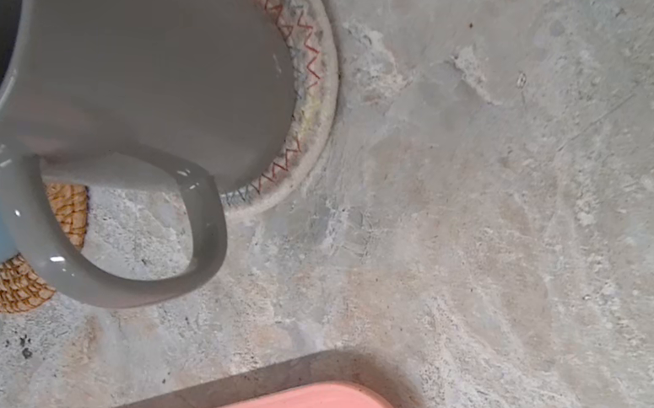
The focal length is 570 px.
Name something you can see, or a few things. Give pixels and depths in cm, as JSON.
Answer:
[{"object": "pale woven round", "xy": [319, 55], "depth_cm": 23.9}]

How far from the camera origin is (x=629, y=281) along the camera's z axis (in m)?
0.19

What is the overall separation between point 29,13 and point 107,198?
0.535 ft

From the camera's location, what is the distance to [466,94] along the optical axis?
0.717 feet

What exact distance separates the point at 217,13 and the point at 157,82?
3.7 centimetres

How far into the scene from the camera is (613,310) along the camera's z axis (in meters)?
0.19

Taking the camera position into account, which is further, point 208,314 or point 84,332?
point 84,332

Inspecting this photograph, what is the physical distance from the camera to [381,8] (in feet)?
0.77

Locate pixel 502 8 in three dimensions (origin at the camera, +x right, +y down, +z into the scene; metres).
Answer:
(0.066, -0.065, 0.214)

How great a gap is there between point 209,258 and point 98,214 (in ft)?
0.37

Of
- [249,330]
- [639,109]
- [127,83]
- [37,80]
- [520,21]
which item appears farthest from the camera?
[249,330]

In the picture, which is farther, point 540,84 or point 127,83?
point 540,84

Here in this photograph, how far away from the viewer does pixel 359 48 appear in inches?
9.41

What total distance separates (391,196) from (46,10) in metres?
0.13

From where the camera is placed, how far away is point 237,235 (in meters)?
0.26

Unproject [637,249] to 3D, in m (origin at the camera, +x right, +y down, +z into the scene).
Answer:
(0.110, 0.015, 0.187)

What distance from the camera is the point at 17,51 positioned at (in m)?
0.14

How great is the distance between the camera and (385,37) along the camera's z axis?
0.23 meters
